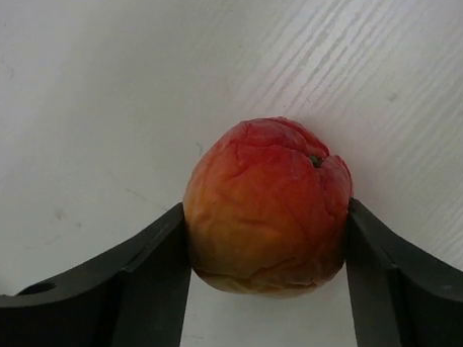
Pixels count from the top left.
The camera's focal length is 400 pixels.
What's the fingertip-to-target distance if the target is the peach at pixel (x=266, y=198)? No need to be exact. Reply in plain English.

Measured from the fingertips, the peach at pixel (x=266, y=198) is 3 cm away.

